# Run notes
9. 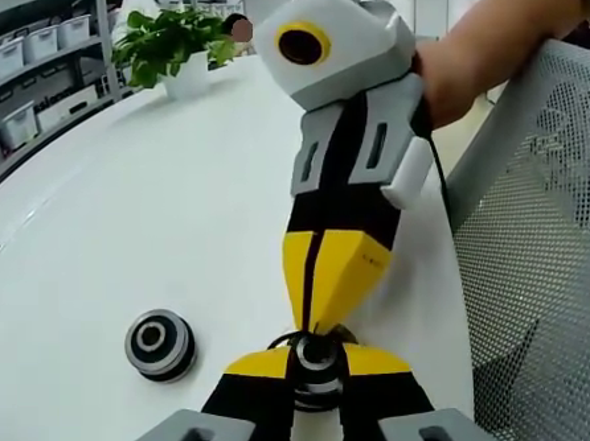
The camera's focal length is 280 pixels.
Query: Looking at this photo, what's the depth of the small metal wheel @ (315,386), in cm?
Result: Around 11.1 cm.
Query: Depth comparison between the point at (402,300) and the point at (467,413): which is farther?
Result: The point at (402,300).
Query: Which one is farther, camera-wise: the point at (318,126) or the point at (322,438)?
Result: The point at (318,126).
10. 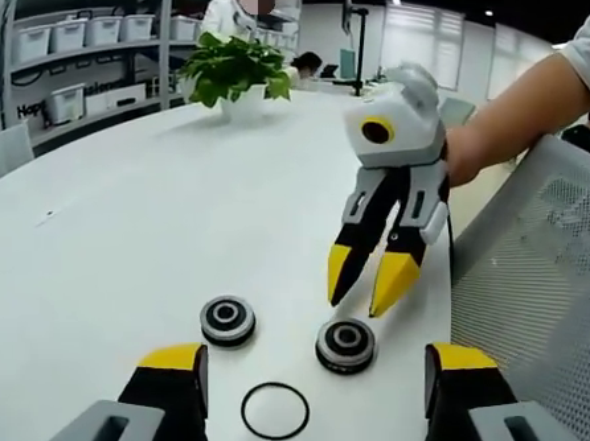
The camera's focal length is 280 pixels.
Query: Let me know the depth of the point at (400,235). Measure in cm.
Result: Around 19.2 cm.
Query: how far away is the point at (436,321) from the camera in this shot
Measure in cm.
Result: Around 21.2 cm.
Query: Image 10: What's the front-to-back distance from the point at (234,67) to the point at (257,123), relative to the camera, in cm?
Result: Around 12.3 cm.
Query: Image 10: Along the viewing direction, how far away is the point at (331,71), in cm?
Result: Around 201.1 cm.
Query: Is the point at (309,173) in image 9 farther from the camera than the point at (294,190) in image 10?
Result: No.
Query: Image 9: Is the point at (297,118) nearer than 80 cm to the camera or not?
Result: Yes.
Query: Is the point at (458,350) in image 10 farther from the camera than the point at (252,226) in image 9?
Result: No.
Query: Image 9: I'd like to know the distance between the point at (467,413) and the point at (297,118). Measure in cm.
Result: Around 43.4 cm.
